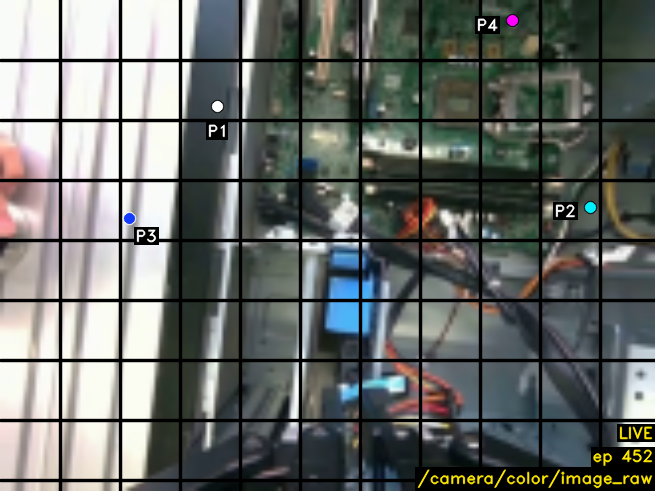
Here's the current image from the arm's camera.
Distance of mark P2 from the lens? 13.4 inches.
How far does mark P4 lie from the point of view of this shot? 13.4 inches.
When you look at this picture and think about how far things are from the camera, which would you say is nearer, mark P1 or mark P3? Mark P1.
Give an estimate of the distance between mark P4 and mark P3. 14.7 inches.
